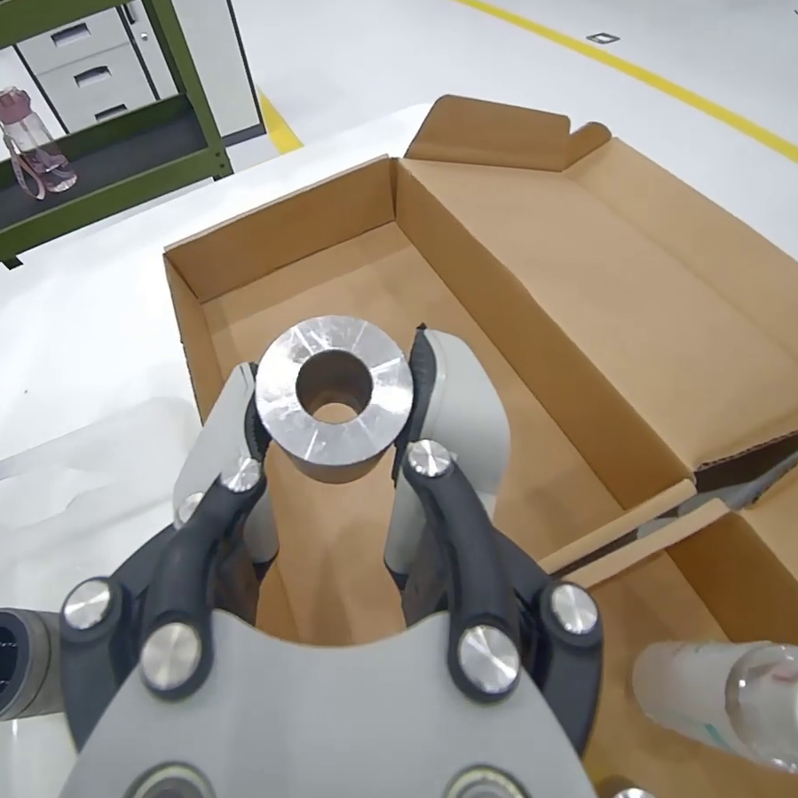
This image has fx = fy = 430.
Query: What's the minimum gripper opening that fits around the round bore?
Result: Somewhere near 40 mm.
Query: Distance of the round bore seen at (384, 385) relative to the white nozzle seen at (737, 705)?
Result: roughly 158 mm
